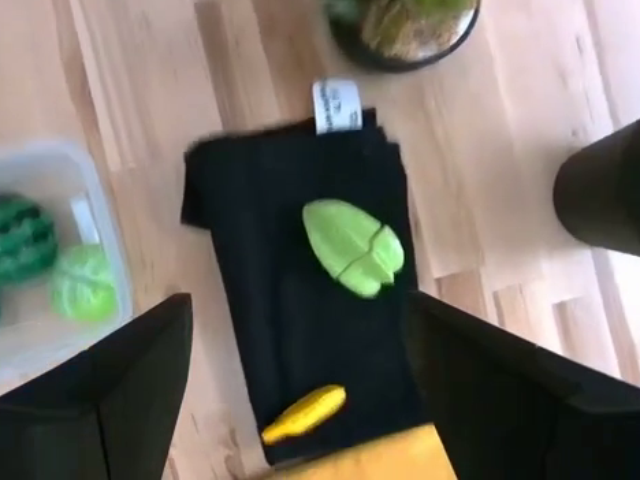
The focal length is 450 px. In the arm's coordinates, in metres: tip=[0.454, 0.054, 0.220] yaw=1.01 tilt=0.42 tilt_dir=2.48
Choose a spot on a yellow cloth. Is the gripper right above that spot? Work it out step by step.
Yellow cloth: at (406, 454)
Spot straight below the gripper: (263, 279)
Error right in the image ≈ 0.107 m
Error up in the image ≈ -0.130 m
Image right, in the arm's axes = (cos(yaw), sin(yaw)) = (cos(1.01), sin(1.01)) = (0.532, 0.847)
Image up, in the arm's axes = (-sin(yaw), cos(yaw)) = (-0.847, 0.532)
Move = error right × image right + error up × image up = 0.107 × (0.532, 0.847) + (-0.130) × (-0.847, 0.532) = (0.167, 0.021) m
Goal = tip + move = (0.454, 0.054) + (0.167, 0.021) = (0.621, 0.075) m
Length of the move = √(0.167² + 0.021²) = 0.168 m
Lined up (within 0.02 m)? 0.168 ≥ 0.02, so no
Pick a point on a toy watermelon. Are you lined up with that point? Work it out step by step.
Toy watermelon: at (2, 242)
Spot straight below the gripper: (263, 279)
Error right in the image ≈ -0.154 m
Error up in the image ≈ 0.022 m
Image right, in the arm's axes = (cos(yaw), sin(yaw)) = (cos(1.01), sin(1.01)) = (0.532, 0.847)
Image up, in the arm's axes = (-sin(yaw), cos(yaw)) = (-0.847, 0.532)
Move = error right × image right + error up × image up = -0.154 × (0.532, 0.847) + 0.022 × (-0.847, 0.532) = (-0.101, -0.119) m
Goal = tip + move = (0.454, 0.054) + (-0.101, -0.119) = (0.353, -0.065) m
Length of the move = √((-0.101)² + (-0.119)²) = 0.156 m
Lined up (within 0.02 m)? 0.156 ≥ 0.02, so no
